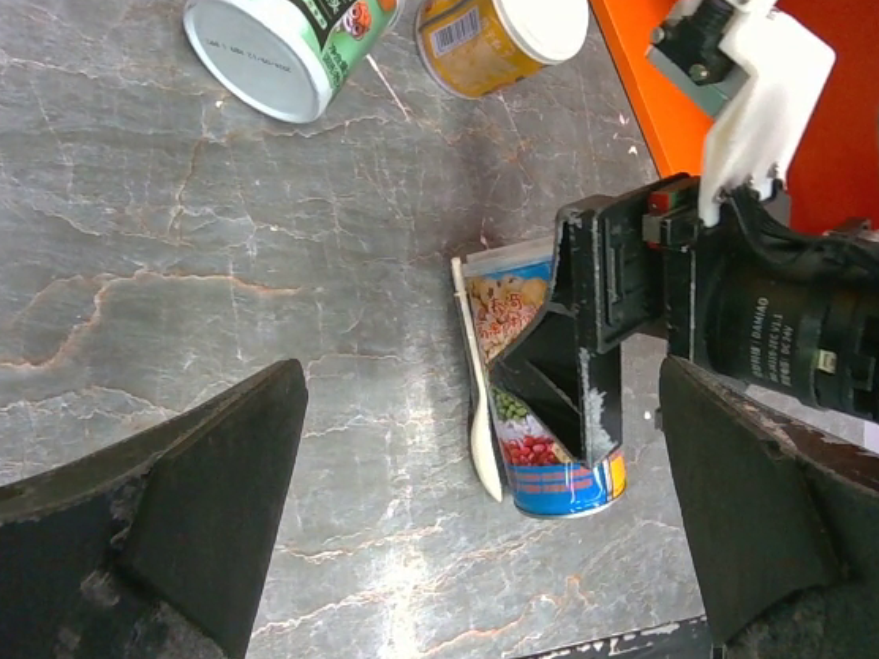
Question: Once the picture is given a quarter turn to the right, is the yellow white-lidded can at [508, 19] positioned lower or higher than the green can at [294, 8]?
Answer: Lower.

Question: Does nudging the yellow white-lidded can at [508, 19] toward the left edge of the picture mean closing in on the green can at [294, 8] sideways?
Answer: Yes.

